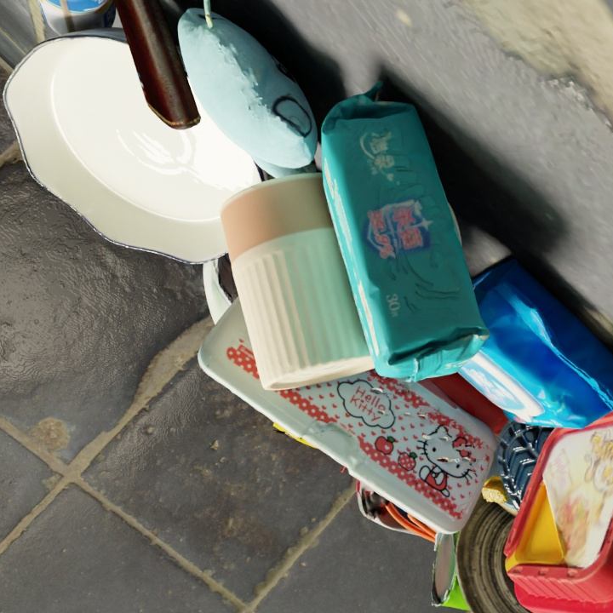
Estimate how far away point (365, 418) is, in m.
0.495
